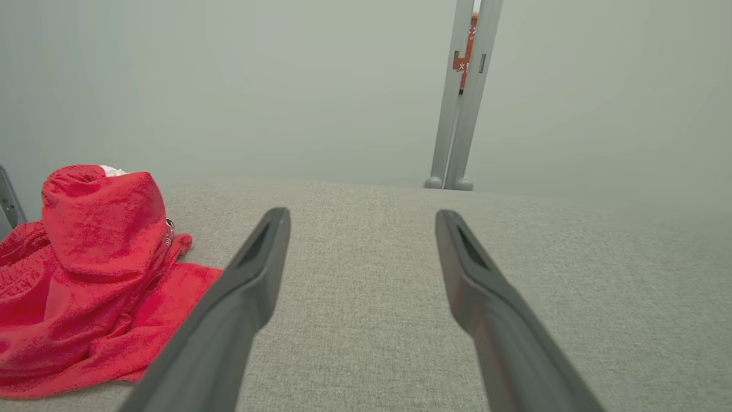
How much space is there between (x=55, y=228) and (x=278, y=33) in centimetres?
55.6

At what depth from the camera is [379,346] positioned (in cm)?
25.1

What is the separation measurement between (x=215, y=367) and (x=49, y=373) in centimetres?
23.6

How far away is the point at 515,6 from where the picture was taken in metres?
0.655

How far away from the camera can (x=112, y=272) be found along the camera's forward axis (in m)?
0.234

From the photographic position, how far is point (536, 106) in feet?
2.436

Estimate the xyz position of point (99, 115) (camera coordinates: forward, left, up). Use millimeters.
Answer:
(731, 563, 191)

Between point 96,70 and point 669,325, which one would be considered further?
point 96,70

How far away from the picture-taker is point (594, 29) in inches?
26.44

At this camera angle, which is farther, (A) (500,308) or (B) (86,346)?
(B) (86,346)

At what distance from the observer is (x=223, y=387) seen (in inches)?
2.51

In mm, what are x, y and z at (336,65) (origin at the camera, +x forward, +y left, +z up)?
(701, 58, 273)

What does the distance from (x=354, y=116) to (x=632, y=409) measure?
25.18 inches

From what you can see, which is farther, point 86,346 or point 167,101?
point 167,101

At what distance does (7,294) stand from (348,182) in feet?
2.096

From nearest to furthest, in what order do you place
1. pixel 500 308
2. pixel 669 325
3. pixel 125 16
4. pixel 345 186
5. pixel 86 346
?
1. pixel 500 308
2. pixel 86 346
3. pixel 669 325
4. pixel 345 186
5. pixel 125 16

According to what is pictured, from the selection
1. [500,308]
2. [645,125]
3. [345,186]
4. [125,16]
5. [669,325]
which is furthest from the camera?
[645,125]

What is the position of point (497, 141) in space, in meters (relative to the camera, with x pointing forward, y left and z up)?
(0.782, -0.276, 0.137)

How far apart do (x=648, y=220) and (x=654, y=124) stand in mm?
446

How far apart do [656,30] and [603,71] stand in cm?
10.9

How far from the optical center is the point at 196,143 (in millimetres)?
768

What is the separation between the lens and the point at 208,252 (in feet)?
1.081

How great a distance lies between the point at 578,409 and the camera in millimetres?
56
